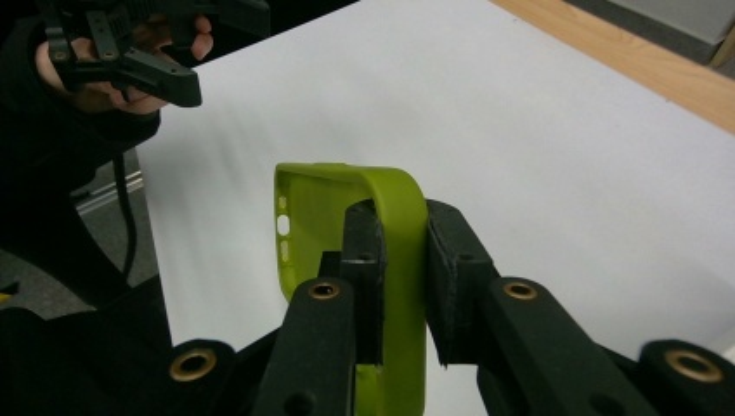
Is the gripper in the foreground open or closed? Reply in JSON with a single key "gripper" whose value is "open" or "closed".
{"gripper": "closed"}

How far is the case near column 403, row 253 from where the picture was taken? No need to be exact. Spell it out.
Nine centimetres.

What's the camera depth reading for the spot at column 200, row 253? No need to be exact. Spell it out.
Thirty-four centimetres.

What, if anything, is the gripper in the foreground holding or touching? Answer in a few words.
A green phone case

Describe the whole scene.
A black gripper in the foreground has its jaws around the side of a green phone case, above a white surface with a wooden edge beyond it. At the upper left, a person in dark clothing has a hand on another black gripper-like device. A grey floor and a dark cable can be seen at the left.

